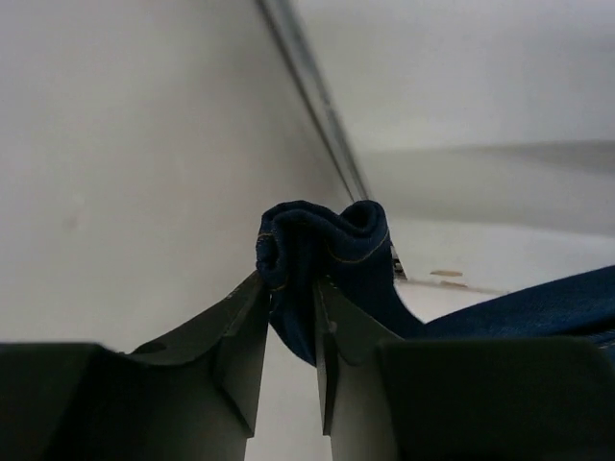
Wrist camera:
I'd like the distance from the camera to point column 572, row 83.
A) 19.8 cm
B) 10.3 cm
A
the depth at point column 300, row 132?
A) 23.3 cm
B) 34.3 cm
B
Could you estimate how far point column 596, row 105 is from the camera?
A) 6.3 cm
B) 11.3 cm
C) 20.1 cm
C
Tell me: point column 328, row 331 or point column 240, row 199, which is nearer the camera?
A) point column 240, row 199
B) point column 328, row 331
B
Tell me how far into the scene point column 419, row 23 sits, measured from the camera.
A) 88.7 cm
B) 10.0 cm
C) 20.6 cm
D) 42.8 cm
C
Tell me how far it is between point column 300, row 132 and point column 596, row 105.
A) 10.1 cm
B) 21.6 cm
B
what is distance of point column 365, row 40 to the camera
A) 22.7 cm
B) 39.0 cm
A
